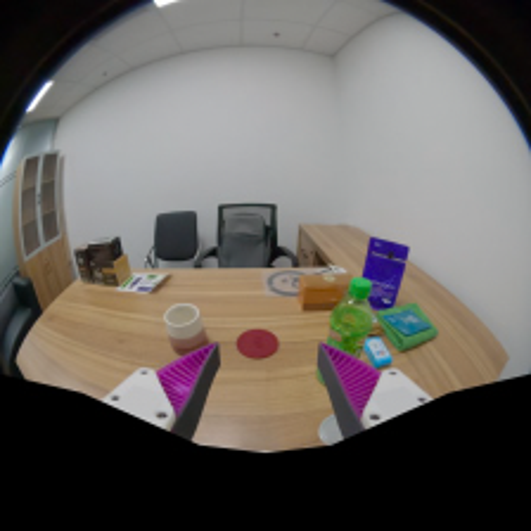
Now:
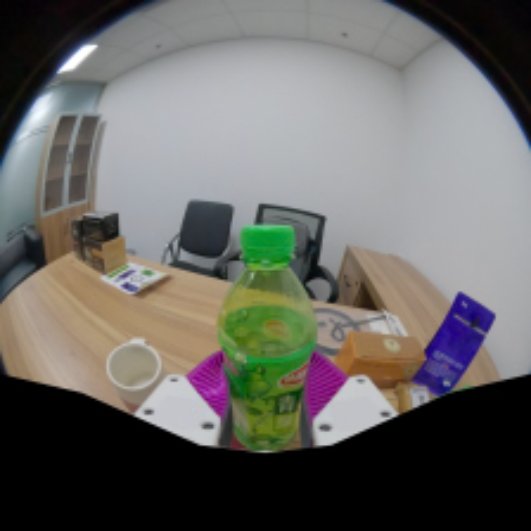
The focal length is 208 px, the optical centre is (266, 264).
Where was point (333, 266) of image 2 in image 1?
[291, 244]
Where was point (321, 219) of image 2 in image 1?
[272, 207]
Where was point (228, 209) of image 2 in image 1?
[192, 215]
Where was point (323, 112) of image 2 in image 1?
[261, 113]
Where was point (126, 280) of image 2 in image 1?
[138, 285]
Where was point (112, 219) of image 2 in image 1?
[116, 241]
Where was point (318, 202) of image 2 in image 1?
[268, 193]
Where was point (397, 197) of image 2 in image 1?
[337, 175]
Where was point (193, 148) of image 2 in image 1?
[150, 167]
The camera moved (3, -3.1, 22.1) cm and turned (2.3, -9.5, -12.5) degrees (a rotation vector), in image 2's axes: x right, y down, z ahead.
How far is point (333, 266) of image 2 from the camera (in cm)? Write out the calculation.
Same point in image 1: (291, 244)
Lens distortion: small
With the camera's turn undone = (291, 244) rotated by (-2.3, 9.5, 12.5) degrees = (330, 262)
Shift in y = 262 − 266 = -4 px, too small to triangulate
Depth ≈ 156.0 cm
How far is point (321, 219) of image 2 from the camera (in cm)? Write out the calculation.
Same point in image 1: (272, 207)
Lens distortion: small
With the camera's turn undone = (272, 207) rotated by (-2.3, 9.5, 12.5) degrees = (318, 221)
Shift in x = 318 − 321 = -3 px, too small to triangulate
Depth ≈ 120.0 cm
